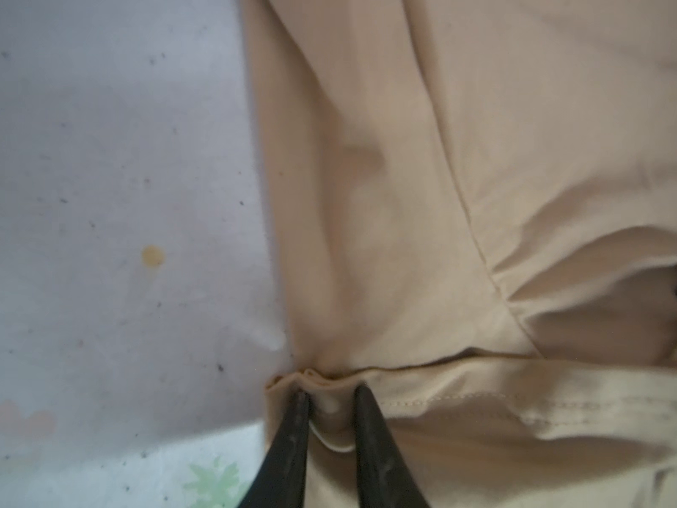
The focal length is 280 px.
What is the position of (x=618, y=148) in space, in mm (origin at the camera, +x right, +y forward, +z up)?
(93, 96, 33)

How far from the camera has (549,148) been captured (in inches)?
3.57

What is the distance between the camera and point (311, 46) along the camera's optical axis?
7.6 centimetres

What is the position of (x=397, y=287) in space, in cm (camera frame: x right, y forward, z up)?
(1.9, 9.3, -1.0)

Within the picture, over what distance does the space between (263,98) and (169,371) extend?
8.2 centimetres

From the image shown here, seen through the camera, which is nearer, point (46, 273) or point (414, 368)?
point (46, 273)

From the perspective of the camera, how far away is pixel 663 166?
0.329 ft

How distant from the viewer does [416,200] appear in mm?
87

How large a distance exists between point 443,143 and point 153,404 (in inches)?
4.60

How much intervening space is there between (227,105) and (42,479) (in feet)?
0.389

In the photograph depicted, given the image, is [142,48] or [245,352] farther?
[245,352]

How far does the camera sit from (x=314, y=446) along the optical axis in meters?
0.098

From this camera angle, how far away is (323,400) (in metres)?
0.095

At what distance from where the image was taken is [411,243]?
9.0cm

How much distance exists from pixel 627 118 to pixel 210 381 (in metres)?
0.159

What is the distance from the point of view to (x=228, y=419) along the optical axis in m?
0.096

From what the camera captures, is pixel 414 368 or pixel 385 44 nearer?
pixel 385 44

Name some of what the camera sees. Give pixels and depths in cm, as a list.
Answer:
- tan cloth [376, 220]: 8.8 cm
